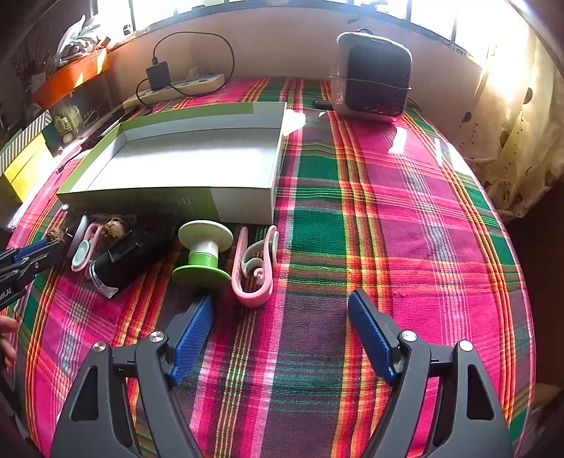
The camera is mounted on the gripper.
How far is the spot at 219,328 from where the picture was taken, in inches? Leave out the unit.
4.4
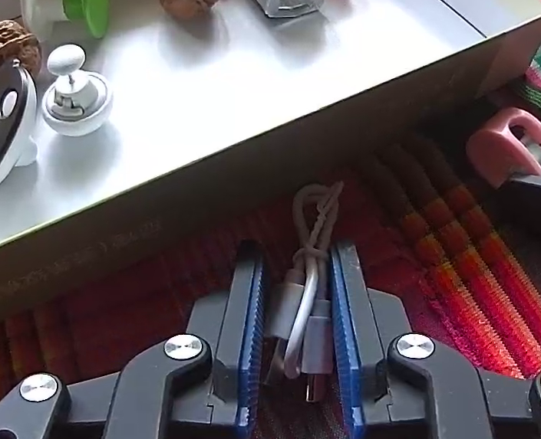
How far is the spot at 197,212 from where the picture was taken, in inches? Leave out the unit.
4.9
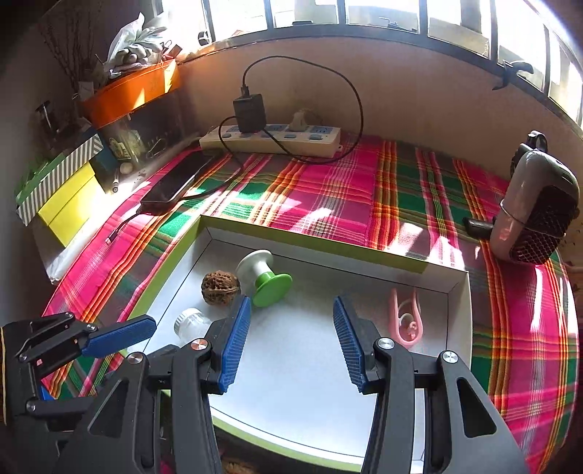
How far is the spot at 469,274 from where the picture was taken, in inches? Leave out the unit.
6.7
